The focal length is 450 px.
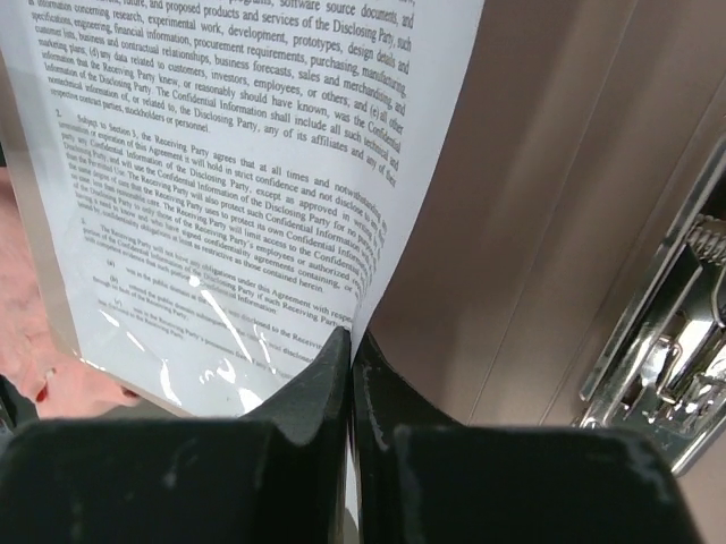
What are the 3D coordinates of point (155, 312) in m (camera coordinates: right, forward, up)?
(-0.098, 0.210, -0.017)

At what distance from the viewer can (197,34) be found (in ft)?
0.457

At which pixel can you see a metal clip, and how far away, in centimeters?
[669, 329], 10.4 centimeters

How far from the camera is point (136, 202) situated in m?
0.186

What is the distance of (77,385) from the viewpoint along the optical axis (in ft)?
1.025

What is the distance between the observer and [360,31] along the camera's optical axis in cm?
11.5

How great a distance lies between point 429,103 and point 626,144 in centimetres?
4.6

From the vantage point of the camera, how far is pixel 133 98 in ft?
0.538

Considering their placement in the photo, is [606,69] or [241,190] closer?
[606,69]

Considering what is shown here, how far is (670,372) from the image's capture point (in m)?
0.108

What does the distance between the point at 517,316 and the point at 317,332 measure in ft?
0.248

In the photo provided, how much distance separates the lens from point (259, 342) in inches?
7.35

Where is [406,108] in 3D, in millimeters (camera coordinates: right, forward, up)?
(11, 116, 44)

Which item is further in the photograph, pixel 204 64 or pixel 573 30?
pixel 204 64

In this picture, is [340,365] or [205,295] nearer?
[340,365]

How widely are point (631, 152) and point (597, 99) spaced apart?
0.044 feet

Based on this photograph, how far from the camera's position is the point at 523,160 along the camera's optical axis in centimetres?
10.4

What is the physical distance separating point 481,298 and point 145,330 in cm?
17.0
